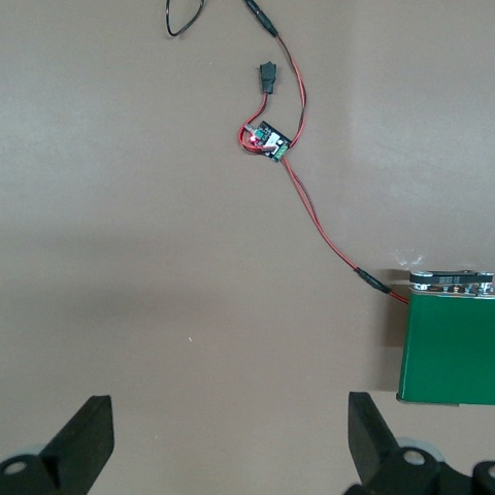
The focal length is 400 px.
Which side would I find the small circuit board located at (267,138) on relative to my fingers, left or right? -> Right
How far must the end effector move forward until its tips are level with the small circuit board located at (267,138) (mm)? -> 392 millimeters
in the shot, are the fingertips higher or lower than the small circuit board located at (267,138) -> Lower
